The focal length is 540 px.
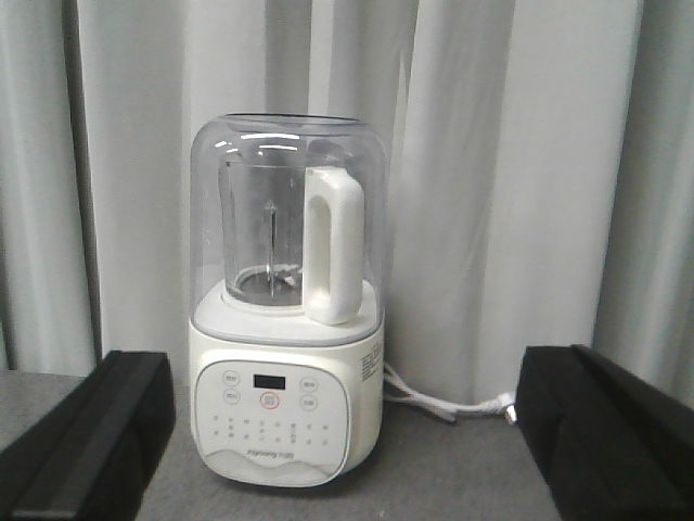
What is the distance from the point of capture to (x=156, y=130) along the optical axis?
66.6 centimetres

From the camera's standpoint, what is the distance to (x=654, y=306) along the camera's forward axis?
2.128ft

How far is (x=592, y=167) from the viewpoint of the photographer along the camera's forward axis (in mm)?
607

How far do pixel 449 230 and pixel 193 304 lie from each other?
306 millimetres

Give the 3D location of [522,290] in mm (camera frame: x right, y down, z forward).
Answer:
(212, 57, 661)

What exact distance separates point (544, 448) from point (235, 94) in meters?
0.587

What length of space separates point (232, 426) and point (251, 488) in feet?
0.275

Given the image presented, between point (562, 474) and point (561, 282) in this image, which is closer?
point (562, 474)

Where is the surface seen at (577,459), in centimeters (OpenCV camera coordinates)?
(3.4, 3.2, 8.2)

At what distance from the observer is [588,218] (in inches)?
24.41

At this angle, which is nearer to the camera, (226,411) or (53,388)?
(226,411)

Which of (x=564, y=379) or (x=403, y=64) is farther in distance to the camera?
(x=403, y=64)

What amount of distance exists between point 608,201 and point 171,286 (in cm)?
54.5

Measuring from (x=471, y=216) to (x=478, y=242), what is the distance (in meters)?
0.035

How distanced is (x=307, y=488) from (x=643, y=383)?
52.0 cm

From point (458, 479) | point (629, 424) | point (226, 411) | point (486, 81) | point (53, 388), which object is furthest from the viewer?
point (53, 388)

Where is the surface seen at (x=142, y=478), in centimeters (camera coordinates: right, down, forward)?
(-3.6, 4.0, 9.4)

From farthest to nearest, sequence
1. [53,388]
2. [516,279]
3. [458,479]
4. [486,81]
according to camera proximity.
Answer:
[53,388]
[516,279]
[486,81]
[458,479]

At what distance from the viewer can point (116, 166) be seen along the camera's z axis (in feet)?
2.160

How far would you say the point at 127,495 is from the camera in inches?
3.37

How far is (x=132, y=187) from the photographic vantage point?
0.671m

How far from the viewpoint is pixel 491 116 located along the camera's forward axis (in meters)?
0.629

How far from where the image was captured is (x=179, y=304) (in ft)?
2.367
